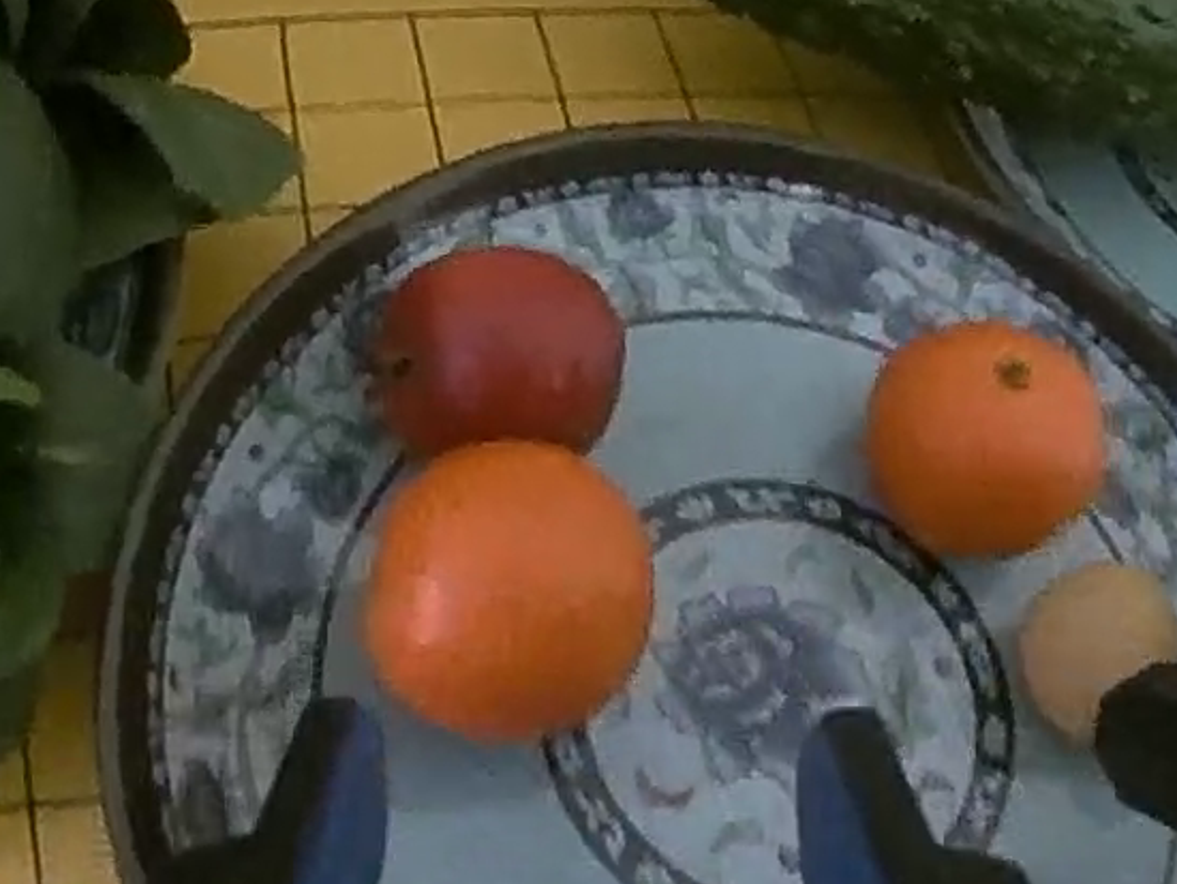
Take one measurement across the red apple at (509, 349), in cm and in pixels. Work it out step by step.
True span ~ 3.2 cm
Edges: (371, 353), (623, 346)
Apparent span = sqrt((623 - 371)**2 + (353 - 346)**2) = 252 px
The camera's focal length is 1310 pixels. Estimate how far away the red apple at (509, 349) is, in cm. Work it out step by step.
Distance = focal length * true span / apparent span = 1310 * 3.2 / 252 = 16.6 cm
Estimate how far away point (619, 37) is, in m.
0.24
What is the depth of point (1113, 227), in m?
0.23
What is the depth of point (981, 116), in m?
0.23
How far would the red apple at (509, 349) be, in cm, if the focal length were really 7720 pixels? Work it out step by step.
Distance = focal length * true span / apparent span = 7720 * 3.2 / 252 = 98.0 cm
